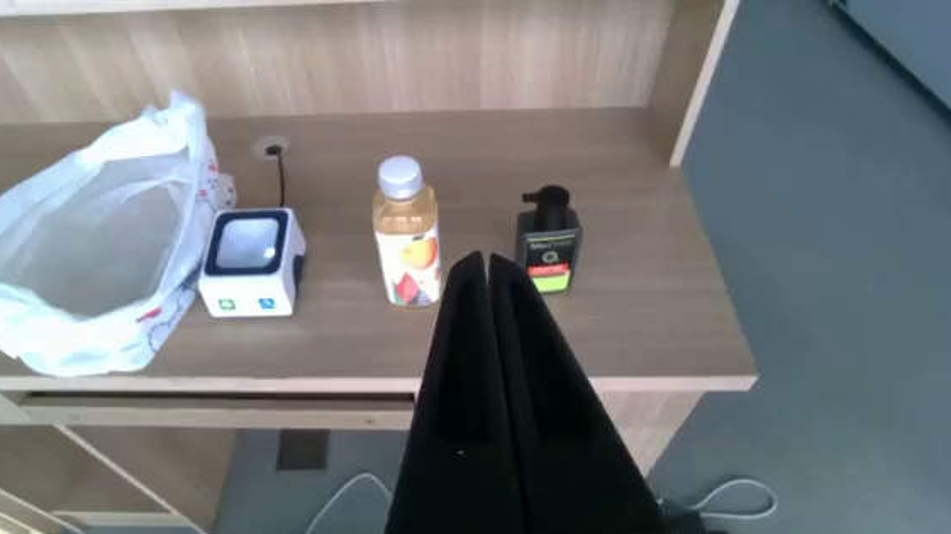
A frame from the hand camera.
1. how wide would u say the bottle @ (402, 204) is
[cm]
5.8 centimeters.
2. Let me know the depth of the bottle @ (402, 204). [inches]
19.6 inches.
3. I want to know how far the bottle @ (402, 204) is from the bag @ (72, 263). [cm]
43.6 centimeters.
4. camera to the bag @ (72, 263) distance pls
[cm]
65.4 centimeters.
